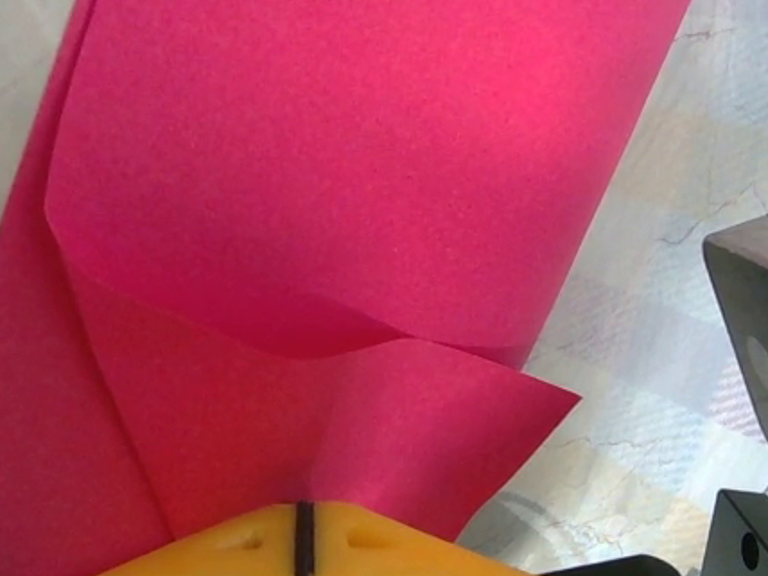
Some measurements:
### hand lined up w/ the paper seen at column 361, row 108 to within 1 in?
No

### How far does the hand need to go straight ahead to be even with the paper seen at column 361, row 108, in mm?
About 9 mm

